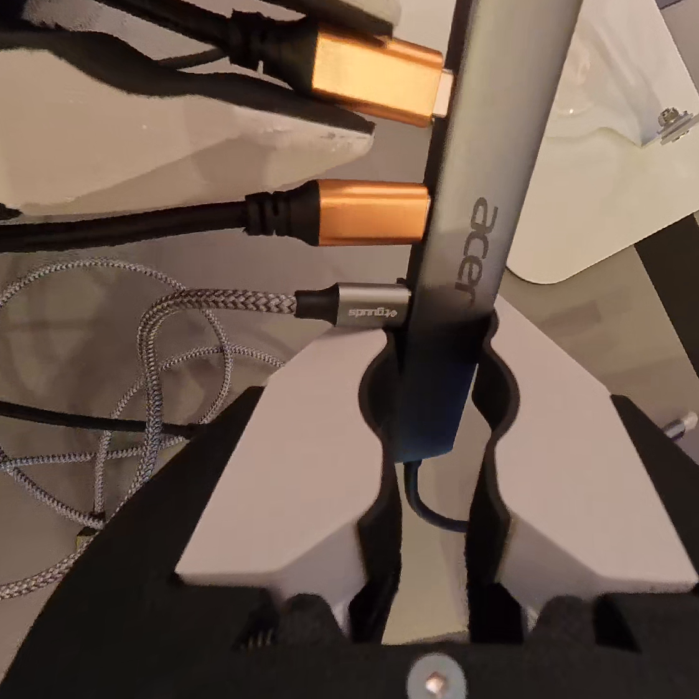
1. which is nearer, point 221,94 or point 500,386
Point 221,94 is nearer the lens.
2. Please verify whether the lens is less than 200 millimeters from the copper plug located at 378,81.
yes
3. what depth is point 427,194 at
It's 97 millimeters away.
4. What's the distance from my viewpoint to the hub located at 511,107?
87 millimeters.
